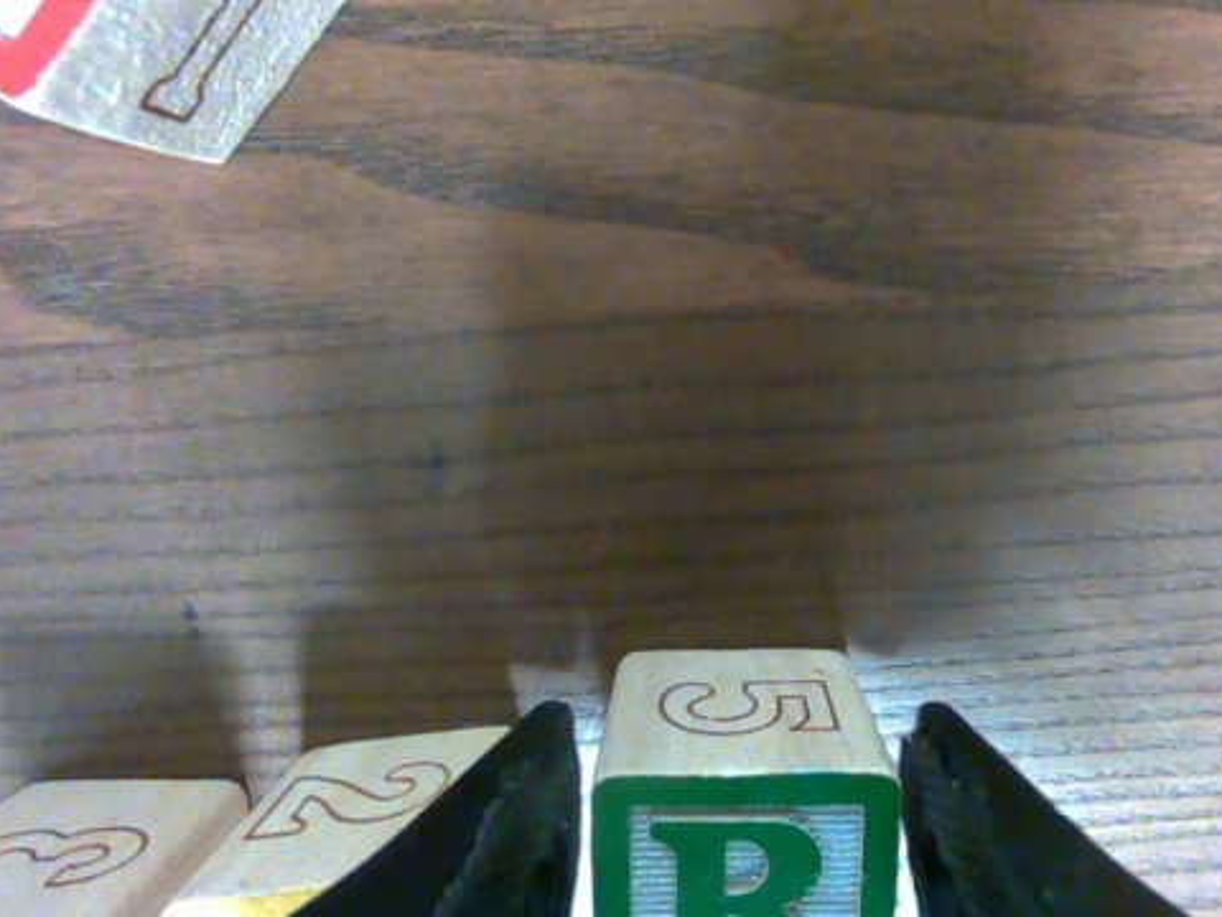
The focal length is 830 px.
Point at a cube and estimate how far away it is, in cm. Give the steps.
Pixel: (747, 778)
Opposite edges: (594, 783), (897, 783)
Span in pixels = 897 - 594 = 303 px
Actual span ~ 2.9 cm
Distance from the camera = focal length * actual span / span in pixels = 830 * 2.9 / 303 = 7.9 cm
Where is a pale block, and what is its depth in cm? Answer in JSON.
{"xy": [85, 849], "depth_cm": 9.4}
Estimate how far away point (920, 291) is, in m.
0.101
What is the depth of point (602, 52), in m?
0.095
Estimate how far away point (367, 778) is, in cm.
9.9
